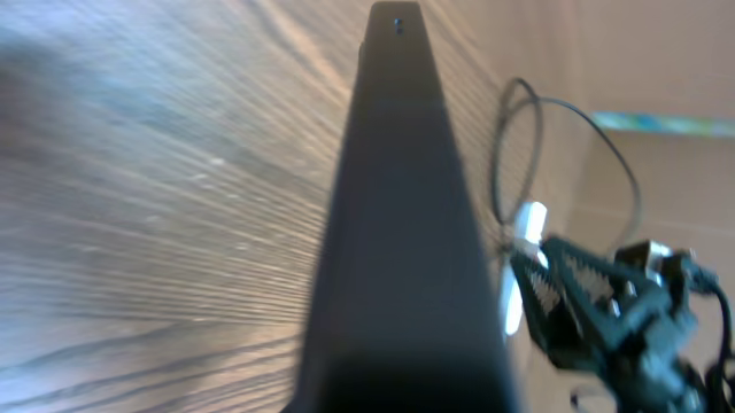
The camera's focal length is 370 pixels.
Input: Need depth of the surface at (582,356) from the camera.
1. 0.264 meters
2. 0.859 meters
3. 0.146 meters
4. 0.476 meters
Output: 1
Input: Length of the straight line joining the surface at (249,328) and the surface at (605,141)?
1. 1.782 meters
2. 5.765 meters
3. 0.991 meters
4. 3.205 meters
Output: 3
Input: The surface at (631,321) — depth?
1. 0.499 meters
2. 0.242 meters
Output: 2
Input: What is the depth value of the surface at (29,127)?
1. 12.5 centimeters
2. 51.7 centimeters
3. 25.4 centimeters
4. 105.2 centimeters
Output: 1
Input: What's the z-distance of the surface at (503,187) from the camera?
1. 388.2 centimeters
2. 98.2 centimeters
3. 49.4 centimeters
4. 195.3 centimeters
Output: 3
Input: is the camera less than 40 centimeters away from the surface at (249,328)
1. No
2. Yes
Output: 2
